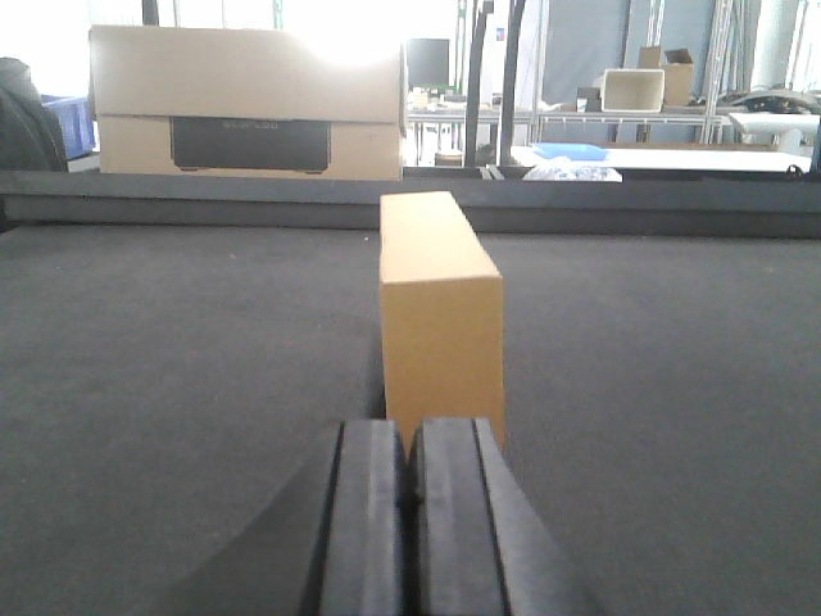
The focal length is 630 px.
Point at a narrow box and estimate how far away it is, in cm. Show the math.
Pixel: (439, 309)
Edges: (381, 322), (503, 321)
Apparent span = sqrt((503 - 381)^2 + (322 - 321)^2) = 122 px
True span: about 5.5 cm
Distance = focal length * true span / apparent span = 630 * 5.5 / 122 = 28.4 cm
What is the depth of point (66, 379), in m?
0.515
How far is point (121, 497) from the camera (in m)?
0.374
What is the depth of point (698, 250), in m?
0.892
